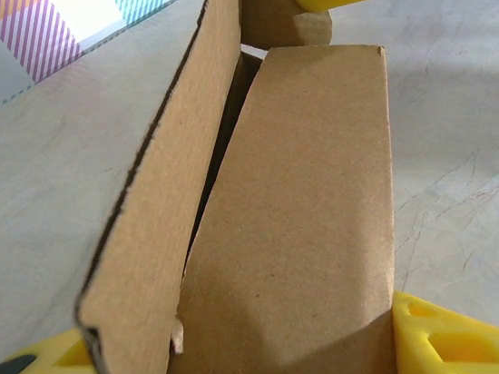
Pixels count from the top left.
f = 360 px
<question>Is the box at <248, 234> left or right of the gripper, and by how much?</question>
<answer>left 8 millimetres</answer>
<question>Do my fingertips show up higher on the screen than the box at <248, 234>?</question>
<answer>no</answer>
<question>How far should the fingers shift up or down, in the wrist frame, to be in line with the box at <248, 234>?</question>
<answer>up 23 millimetres</answer>
